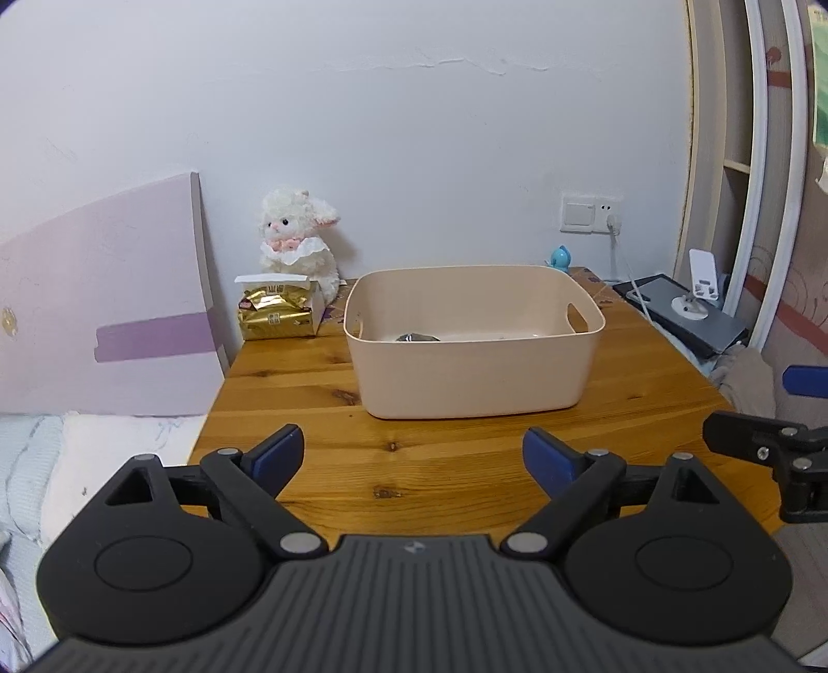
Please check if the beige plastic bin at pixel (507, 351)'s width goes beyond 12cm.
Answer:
yes
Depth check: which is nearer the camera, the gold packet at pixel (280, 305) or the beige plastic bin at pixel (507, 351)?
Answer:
the beige plastic bin
